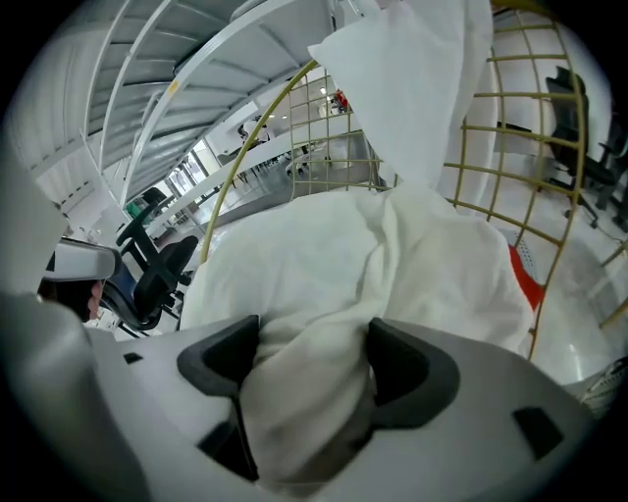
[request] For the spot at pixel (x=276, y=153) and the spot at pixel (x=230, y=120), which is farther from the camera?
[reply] the spot at pixel (x=230, y=120)
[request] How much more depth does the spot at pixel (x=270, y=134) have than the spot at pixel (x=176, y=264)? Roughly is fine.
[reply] approximately 59 cm
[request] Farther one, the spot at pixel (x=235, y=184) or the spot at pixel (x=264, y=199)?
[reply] the spot at pixel (x=235, y=184)
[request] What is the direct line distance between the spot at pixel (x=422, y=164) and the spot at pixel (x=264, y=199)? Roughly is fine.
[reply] approximately 129 cm
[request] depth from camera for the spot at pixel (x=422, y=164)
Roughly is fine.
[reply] approximately 12 cm
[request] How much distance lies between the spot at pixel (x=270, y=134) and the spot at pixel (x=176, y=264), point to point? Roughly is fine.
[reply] approximately 131 cm
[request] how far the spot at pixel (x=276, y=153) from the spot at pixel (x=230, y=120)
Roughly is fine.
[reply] approximately 417 cm
